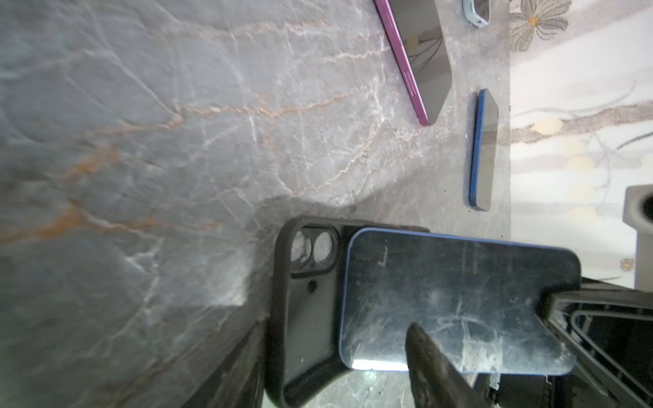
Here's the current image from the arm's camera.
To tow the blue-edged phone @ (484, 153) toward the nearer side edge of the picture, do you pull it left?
No
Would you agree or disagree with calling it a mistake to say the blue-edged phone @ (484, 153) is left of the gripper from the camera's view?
Agree
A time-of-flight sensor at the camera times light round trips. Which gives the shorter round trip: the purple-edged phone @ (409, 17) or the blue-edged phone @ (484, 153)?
The purple-edged phone
